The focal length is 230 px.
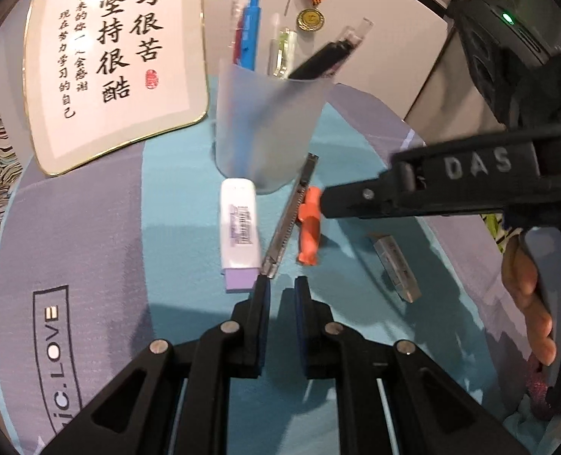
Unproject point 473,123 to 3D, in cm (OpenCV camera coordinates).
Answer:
(65.5, -35.2, 52.3)

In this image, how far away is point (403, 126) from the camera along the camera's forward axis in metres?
0.337

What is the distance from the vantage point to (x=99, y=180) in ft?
0.503

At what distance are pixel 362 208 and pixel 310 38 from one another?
21.78 inches

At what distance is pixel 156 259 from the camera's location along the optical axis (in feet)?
0.437

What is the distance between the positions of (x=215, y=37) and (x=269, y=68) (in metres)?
0.409

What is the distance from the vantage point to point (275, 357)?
0.116m

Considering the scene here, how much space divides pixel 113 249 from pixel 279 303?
11.7 cm

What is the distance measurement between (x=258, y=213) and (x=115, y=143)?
6.17 inches

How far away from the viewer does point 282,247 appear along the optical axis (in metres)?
0.156

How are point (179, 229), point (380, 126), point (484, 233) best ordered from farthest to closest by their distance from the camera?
point (380, 126) > point (484, 233) > point (179, 229)

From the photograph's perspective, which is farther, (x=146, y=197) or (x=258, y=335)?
(x=146, y=197)

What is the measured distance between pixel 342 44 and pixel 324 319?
13.1 centimetres

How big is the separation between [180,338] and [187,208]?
9.1 centimetres

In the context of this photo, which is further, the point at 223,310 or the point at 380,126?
the point at 380,126

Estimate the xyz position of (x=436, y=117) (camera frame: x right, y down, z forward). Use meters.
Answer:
(0.588, -0.418, 0.663)

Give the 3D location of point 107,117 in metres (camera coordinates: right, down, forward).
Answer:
(-0.161, -0.101, 0.153)

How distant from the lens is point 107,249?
126mm

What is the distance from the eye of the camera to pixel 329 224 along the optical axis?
0.179m

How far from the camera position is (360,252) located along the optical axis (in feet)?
0.555

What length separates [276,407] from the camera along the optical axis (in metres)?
0.098

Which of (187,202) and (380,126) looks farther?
(380,126)

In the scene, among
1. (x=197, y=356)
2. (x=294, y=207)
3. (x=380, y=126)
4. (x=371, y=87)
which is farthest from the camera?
(x=371, y=87)
